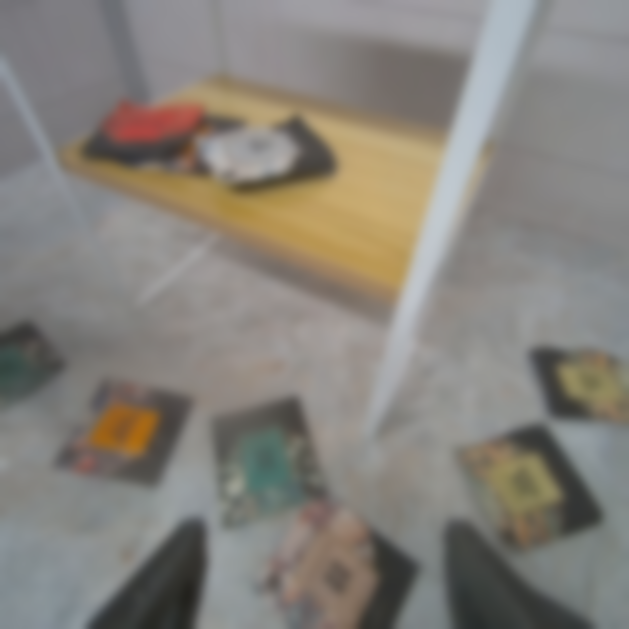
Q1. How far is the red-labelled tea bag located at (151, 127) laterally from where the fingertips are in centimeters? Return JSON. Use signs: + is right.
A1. {"right_cm": -14.0}

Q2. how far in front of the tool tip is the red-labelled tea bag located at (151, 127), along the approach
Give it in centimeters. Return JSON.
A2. {"result_cm": 25.5}

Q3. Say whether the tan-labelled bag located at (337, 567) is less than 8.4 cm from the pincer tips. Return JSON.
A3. {"result": false}

